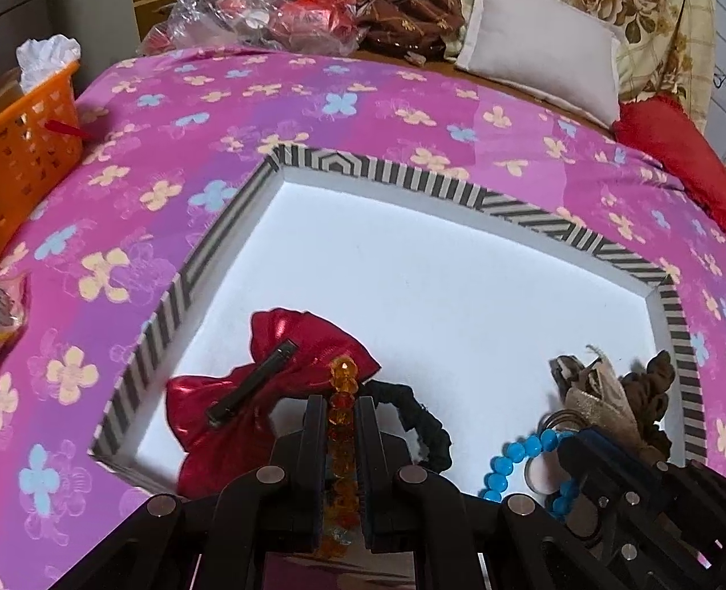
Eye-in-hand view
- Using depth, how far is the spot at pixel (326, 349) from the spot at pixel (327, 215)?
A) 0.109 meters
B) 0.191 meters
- A) 0.109 meters
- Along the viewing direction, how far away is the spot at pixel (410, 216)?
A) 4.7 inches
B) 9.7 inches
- B) 9.7 inches
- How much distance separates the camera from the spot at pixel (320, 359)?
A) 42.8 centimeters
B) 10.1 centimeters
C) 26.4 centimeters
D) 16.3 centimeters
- D) 16.3 centimeters
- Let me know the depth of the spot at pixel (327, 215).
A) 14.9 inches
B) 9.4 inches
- B) 9.4 inches
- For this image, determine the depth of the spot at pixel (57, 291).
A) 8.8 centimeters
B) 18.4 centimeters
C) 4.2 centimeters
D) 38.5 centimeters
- B) 18.4 centimeters
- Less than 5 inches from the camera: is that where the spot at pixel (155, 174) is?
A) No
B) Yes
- A) No
